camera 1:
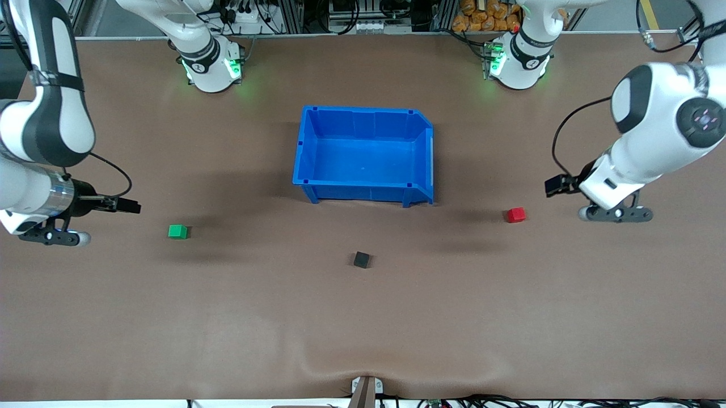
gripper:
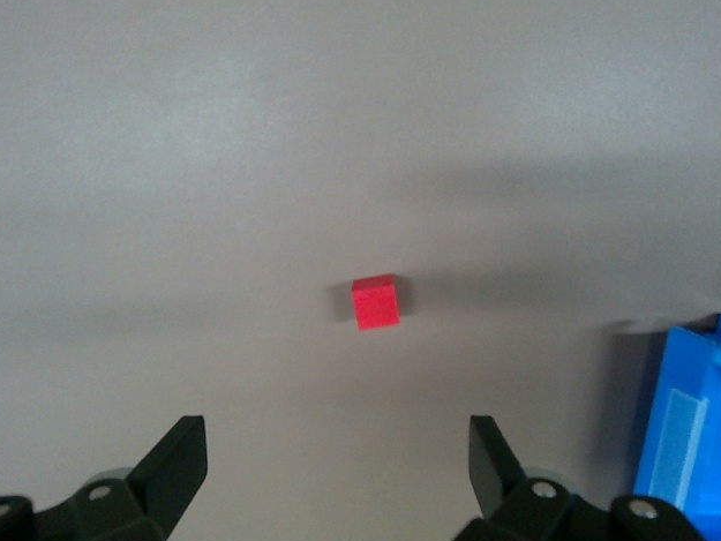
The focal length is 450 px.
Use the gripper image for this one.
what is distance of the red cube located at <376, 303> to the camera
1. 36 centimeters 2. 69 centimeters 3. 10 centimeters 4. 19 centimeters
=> 1
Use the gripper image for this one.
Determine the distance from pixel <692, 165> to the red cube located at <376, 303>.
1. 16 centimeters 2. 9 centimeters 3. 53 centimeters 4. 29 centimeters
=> 4
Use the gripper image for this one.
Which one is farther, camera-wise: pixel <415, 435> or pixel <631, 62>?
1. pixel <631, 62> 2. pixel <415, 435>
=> 2
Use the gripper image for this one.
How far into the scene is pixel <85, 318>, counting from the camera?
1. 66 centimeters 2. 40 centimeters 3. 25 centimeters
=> 2
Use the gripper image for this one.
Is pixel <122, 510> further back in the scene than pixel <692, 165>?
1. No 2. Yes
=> 1
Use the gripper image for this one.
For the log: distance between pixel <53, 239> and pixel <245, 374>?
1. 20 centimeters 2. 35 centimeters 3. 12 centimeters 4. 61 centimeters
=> 1
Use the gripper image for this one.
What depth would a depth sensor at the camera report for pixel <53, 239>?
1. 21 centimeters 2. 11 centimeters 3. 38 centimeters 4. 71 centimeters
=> 3
